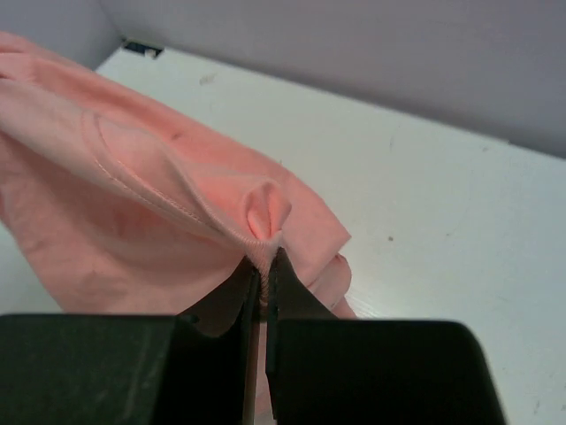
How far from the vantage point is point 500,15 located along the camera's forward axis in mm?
401

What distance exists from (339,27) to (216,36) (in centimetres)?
26.4

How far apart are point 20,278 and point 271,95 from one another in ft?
1.64

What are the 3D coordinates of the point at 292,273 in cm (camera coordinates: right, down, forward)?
(0.3, 1.8, 11.3)

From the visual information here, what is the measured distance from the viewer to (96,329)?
0.108 ft

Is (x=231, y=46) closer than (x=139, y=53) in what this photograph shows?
Yes

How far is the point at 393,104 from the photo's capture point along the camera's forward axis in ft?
1.90

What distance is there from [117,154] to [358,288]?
341 millimetres

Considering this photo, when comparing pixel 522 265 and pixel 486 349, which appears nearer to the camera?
pixel 486 349

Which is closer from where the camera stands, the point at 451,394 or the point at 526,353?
the point at 451,394

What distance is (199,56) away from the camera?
720 millimetres

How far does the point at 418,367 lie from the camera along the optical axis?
0.102 ft

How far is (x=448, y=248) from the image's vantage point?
441mm

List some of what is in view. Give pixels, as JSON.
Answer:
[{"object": "t-shirt", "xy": [133, 204]}]

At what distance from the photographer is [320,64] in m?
0.59

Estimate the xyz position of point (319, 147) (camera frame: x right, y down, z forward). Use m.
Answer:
(0.058, -0.112, 0.552)

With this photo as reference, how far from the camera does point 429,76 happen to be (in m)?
0.51

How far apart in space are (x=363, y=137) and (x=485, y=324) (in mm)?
312
